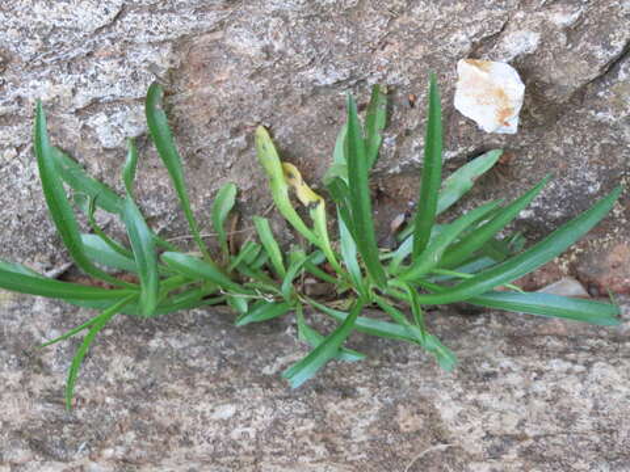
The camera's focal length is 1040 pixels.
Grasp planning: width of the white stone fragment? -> 2.5 cm
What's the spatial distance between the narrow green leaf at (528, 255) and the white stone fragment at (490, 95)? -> 6.0 cm
